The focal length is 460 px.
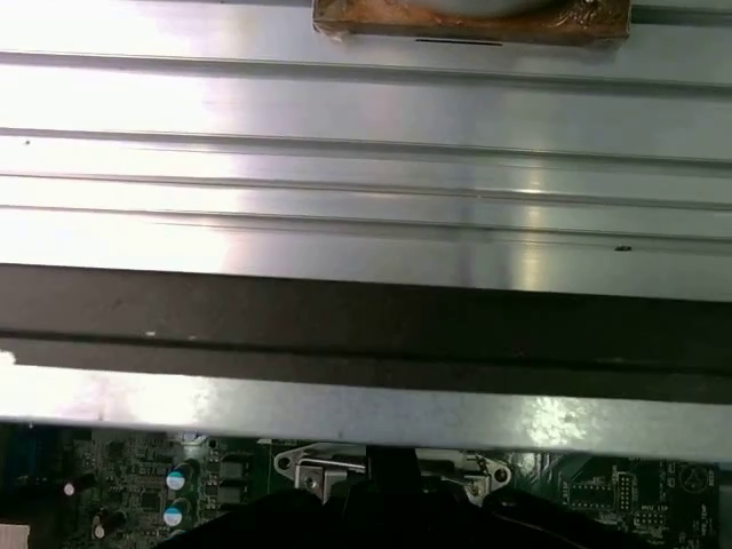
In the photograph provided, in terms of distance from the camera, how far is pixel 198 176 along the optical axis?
23.4 centimetres

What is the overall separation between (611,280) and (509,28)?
0.137 metres

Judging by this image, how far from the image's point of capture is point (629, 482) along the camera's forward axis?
0.643 ft

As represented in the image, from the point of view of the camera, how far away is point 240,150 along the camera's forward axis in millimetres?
232

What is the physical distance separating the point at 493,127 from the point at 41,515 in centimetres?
26.1

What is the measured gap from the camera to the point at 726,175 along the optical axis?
23.0 centimetres

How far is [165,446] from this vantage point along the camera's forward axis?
198 millimetres

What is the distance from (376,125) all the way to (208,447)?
0.564 feet

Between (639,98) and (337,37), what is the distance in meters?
0.157

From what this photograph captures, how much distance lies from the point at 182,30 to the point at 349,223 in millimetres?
131

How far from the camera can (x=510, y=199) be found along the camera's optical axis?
23.4cm

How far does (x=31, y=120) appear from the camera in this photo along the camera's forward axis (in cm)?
23.2

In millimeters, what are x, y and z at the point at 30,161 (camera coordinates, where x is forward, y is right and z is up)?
(234, -174, 61)

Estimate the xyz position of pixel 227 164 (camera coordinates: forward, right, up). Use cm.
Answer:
(23.3, -7.0, 5.9)

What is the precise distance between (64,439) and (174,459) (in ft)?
0.163

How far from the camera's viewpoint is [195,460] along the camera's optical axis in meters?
0.197

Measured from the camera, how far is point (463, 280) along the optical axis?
234 mm

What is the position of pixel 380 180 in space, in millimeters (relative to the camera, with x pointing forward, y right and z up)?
(233, 9, 51)
